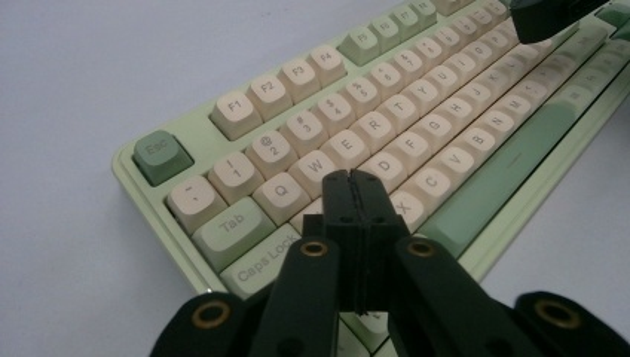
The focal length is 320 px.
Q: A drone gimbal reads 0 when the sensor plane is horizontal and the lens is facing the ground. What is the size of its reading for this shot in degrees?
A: ~34°.
